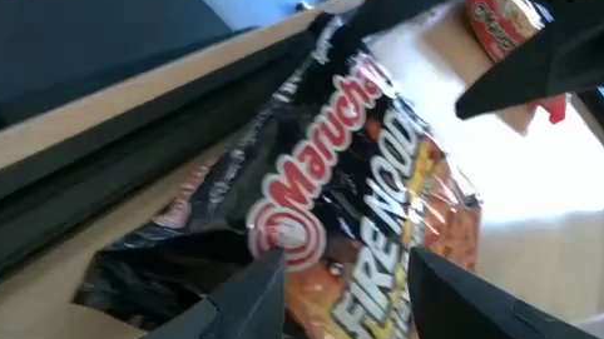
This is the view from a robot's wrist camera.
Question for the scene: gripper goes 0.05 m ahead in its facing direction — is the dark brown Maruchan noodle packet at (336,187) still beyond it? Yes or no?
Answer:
No.
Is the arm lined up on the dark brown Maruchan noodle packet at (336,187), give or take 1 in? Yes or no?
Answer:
Yes.
